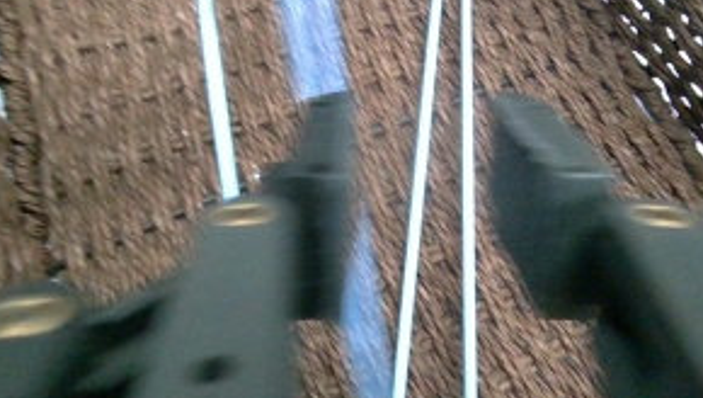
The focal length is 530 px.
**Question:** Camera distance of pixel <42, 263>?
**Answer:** around 7.2 inches

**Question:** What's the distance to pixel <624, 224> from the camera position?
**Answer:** around 2.9 inches

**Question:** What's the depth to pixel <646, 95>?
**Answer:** around 8.8 inches

